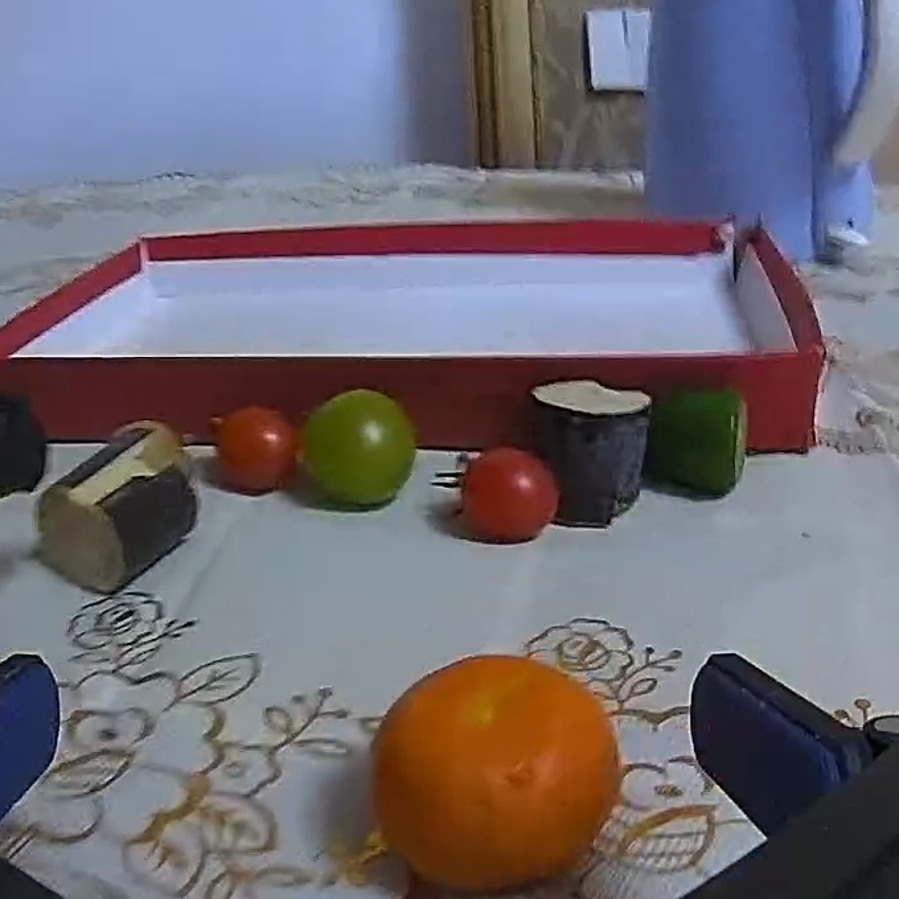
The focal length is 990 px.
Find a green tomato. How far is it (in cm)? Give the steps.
Pixel: (354, 444)
Opposite edges: (358, 390), (358, 505)
Apparent span = 505 - 390 = 115 px
True span ≈ 3.5 cm
Distance from the camera = focal length × true span / apparent span = 990 × 3.5 / 115 = 30.1 cm
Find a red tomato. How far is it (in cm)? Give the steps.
Pixel: (508, 492)
Opposite edges: (460, 494), (557, 494)
Apparent span = 557 - 460 = 97 px
True span ≈ 2.7 cm
Distance from the camera = focal length × true span / apparent span = 990 × 2.7 / 97 = 27.6 cm
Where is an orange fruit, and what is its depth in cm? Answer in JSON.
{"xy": [493, 760], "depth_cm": 15.7}
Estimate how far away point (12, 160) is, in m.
1.219
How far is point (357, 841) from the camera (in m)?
0.178
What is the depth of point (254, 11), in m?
1.135
